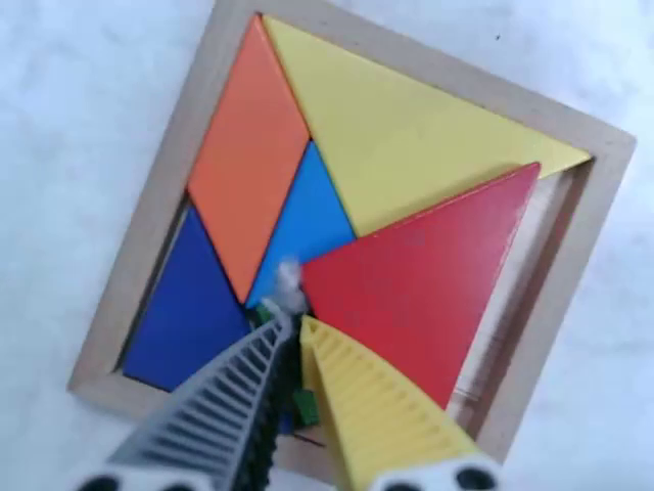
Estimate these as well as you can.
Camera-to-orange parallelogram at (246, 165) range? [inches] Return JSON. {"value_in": 4.8}
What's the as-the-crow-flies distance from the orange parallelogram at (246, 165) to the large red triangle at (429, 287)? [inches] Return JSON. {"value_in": 2.3}
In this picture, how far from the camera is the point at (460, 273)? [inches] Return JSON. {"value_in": 4.7}
